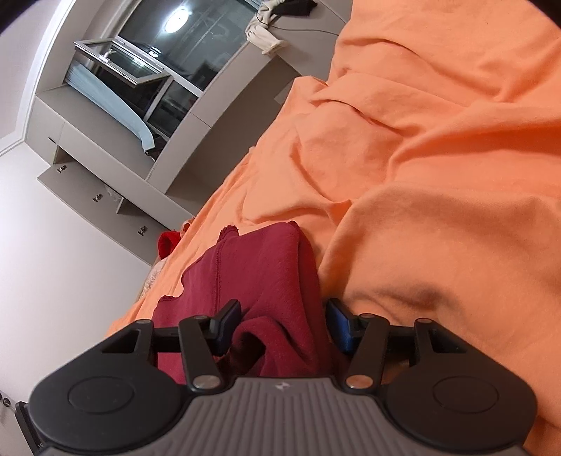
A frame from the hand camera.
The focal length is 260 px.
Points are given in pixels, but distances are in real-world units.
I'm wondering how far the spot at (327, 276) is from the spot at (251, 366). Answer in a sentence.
My estimate is 6.2 centimeters.

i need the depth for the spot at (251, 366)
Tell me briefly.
Depth: 10.9 centimeters.

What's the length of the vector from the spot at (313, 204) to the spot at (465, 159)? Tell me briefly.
Roughly 12.5 centimeters in a straight line.

